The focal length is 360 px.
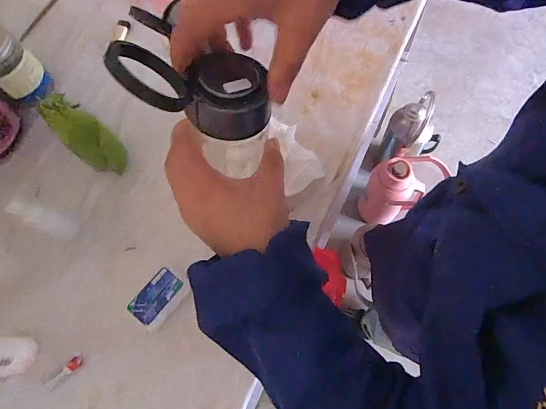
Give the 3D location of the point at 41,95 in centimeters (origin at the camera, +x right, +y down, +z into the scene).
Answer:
(-35.6, -16.9, 58.9)

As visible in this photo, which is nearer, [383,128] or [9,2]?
[9,2]

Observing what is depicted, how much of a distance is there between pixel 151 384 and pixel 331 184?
35.0cm

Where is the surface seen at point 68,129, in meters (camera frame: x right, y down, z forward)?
(-0.269, -0.099, 0.502)

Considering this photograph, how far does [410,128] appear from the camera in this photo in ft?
3.65

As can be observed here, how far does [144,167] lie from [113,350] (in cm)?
24.9

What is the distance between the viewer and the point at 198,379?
45.9 centimetres

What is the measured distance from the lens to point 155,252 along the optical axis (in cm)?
52.1

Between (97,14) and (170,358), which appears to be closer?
(170,358)

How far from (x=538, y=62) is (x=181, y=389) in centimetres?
176.1

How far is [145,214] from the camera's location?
1.761 ft

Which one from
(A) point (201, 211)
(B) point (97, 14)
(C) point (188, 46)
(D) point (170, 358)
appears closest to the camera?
(C) point (188, 46)

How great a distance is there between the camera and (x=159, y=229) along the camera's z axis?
1.745ft

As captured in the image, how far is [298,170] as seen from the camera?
509 millimetres

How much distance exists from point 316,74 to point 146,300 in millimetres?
419

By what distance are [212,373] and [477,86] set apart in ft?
5.25

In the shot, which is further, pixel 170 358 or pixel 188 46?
pixel 170 358

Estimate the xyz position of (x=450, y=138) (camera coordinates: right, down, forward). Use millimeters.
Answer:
(725, -270, 1423)

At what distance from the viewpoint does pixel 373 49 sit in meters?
0.59

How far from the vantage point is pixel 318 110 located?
1.872ft

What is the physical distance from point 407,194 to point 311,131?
0.65 m

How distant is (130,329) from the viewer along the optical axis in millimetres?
469

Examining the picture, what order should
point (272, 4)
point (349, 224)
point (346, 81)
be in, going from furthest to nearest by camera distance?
point (349, 224) → point (346, 81) → point (272, 4)
